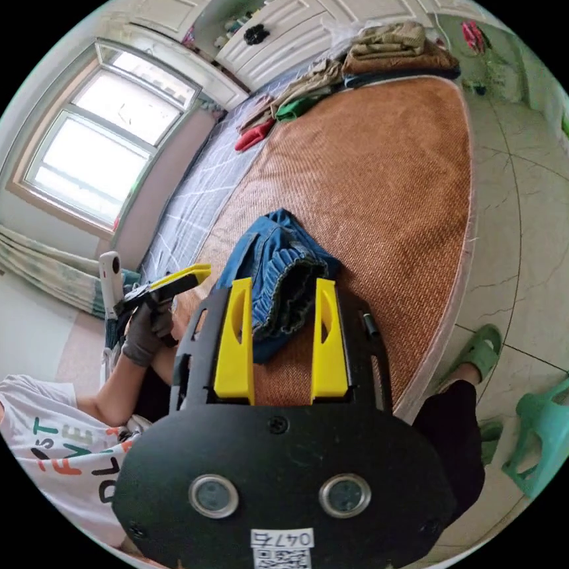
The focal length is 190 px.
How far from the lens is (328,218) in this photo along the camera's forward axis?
303 mm

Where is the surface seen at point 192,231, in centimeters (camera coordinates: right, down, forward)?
(-43.5, -24.5, 79.0)

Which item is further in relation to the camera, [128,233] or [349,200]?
[128,233]

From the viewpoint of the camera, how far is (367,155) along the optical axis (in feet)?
0.93

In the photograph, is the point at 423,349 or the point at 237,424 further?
the point at 423,349

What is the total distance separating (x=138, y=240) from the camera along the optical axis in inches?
64.36

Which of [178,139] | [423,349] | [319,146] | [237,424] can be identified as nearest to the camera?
[237,424]

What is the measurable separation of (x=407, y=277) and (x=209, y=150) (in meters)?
1.93

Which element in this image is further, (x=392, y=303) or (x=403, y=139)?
(x=403, y=139)

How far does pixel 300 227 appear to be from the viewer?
327 mm

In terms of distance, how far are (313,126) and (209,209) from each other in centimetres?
53.6

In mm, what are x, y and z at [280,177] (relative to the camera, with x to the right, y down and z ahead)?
(-12, -285, 448)

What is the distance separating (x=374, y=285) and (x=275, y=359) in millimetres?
179

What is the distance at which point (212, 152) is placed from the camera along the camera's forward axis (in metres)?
1.25

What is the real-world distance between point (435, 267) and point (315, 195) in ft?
0.84

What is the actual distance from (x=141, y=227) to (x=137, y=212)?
16.6 centimetres

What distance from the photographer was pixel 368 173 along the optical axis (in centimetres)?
27.2

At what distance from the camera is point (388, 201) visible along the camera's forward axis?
235 millimetres

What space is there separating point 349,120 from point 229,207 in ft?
1.53

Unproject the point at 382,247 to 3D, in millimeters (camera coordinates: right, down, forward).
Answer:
(130, -49, 221)

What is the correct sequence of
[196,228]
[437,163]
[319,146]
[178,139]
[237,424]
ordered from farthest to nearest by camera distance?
1. [178,139]
2. [196,228]
3. [319,146]
4. [437,163]
5. [237,424]

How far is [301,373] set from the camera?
0.24 metres

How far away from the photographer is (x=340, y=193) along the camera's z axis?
0.984 feet
